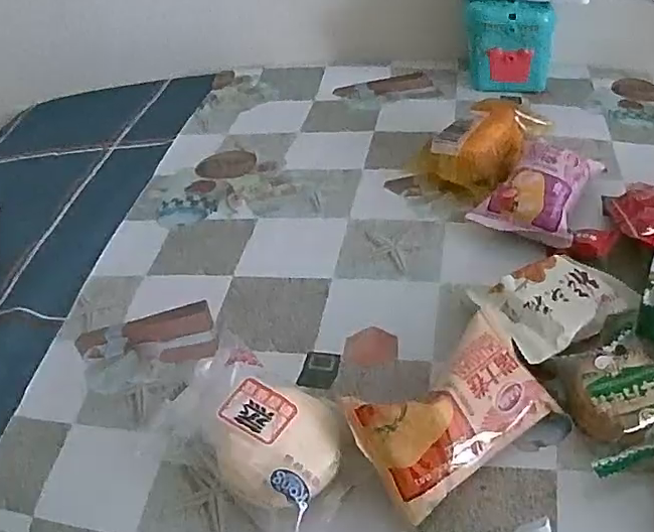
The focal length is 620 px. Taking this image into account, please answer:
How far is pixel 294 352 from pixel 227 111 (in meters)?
0.321

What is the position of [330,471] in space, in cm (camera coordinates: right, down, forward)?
(0.1, 9.0, 26.2)

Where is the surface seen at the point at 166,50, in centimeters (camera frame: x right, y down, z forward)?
(-18.3, -25.0, 66.3)

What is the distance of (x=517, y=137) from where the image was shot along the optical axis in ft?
1.425

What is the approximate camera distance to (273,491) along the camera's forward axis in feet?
0.812

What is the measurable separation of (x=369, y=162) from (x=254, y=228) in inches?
4.32

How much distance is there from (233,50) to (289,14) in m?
0.077

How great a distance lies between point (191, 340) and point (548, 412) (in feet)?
0.690

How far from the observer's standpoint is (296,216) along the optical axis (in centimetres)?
44.3

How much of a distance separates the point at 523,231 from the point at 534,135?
109 millimetres

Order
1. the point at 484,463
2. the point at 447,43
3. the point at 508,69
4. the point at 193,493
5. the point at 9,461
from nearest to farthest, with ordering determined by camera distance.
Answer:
1. the point at 484,463
2. the point at 193,493
3. the point at 9,461
4. the point at 508,69
5. the point at 447,43

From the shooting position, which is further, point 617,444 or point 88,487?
point 88,487

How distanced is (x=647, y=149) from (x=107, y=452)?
0.458 m

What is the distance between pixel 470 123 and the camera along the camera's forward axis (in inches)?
17.10

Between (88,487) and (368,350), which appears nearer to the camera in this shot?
(88,487)

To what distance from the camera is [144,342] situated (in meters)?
0.371

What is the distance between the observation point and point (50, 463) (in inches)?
12.25

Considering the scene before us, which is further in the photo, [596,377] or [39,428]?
[39,428]

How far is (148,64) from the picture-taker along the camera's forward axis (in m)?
0.676

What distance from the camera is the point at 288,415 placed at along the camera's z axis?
268 mm

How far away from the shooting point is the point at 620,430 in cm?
26.1

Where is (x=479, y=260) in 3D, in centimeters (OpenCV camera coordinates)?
(9.6, -0.5, 38.3)

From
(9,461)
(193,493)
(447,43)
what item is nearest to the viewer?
(193,493)
